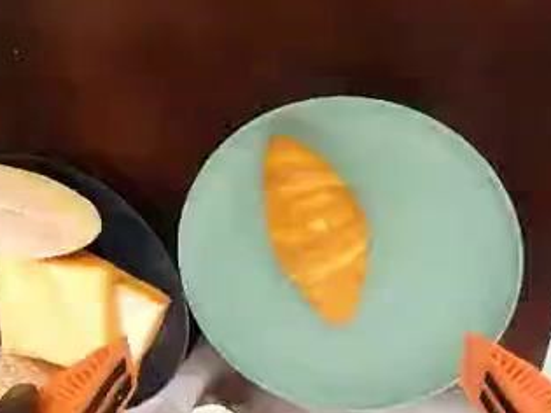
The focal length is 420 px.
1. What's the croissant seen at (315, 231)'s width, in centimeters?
About 7 centimeters, judging by the image.
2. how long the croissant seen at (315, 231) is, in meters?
I'd say 0.12 meters.
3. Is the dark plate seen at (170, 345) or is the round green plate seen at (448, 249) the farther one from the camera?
the dark plate
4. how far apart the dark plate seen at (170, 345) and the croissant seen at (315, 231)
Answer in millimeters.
I get 194 millimeters.
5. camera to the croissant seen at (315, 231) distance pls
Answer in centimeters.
Somewhere near 27 centimeters.
